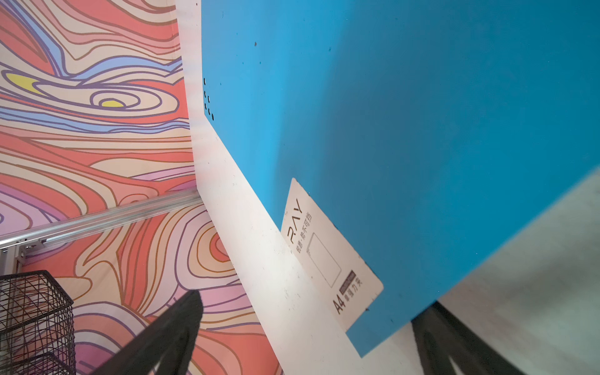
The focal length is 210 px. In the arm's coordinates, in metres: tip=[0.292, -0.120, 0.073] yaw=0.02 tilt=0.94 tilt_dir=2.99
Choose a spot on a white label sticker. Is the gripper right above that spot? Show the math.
White label sticker: at (348, 285)
Going straight down, the gripper lands at: (347, 273)
Offset right in the picture ≈ 0.002 m
Offset up in the picture ≈ -0.007 m
Picture right, in the arm's axes = (cos(yaw), sin(yaw)) = (cos(0.02), sin(0.02)) = (1.000, 0.020)
Picture up, in the arm's axes = (-sin(yaw), cos(yaw)) = (-0.020, 1.000)
Move = offset right * picture right + offset up * picture up = 0.002 * (1.000, 0.020) + (-0.007) * (-0.020, 1.000) = (0.002, -0.007) m
Goal = tip + move = (0.292, -0.120) + (0.002, -0.007) = (0.294, -0.127) m
Distance to move = sqrt(0.002^2 + (-0.007)^2) = 0.007 m
Lined up (within 0.02 m)? 0.007 < 0.02, so yes
